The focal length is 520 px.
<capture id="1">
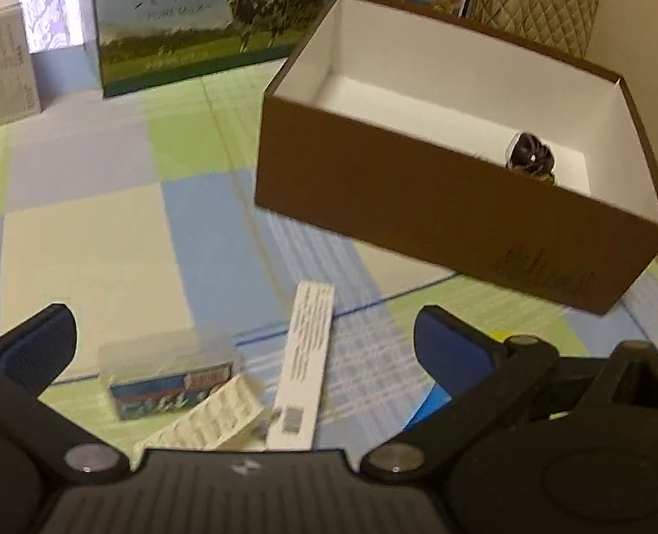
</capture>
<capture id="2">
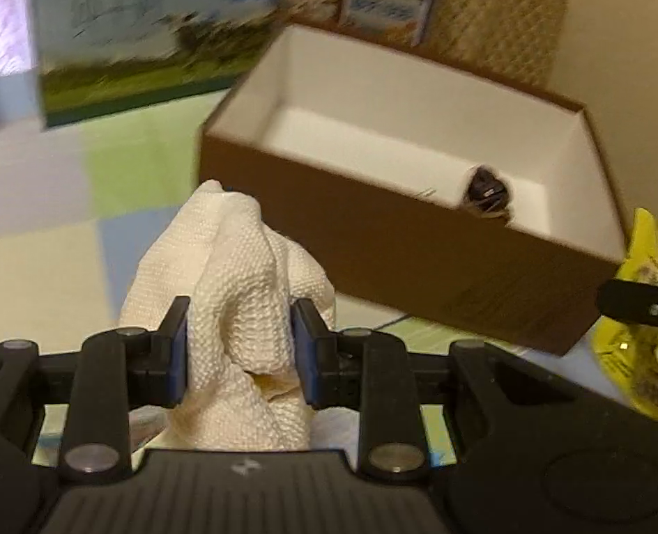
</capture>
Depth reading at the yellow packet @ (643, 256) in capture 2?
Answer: Approximately 9.6 inches.
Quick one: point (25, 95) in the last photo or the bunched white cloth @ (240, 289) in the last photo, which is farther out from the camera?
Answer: Point (25, 95) in the last photo is further away.
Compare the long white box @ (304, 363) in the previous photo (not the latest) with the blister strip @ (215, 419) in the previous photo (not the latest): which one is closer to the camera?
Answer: The blister strip sits closer.
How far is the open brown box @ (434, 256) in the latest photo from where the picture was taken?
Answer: It's roughly 14.7 inches from the lens.
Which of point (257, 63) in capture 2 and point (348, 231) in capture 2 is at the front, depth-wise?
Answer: Point (348, 231) in capture 2 is nearer.
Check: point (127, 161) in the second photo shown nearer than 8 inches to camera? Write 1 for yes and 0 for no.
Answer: 0
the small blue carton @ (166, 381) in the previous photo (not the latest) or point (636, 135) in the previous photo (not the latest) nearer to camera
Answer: Looks like the small blue carton @ (166, 381) in the previous photo (not the latest).
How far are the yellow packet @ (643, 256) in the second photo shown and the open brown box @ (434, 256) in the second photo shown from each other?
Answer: My estimate is 6.3 inches.
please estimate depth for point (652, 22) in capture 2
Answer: I'd estimate 29.3 inches.
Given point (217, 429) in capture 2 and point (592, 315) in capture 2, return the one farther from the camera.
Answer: Point (592, 315) in capture 2 is further away.
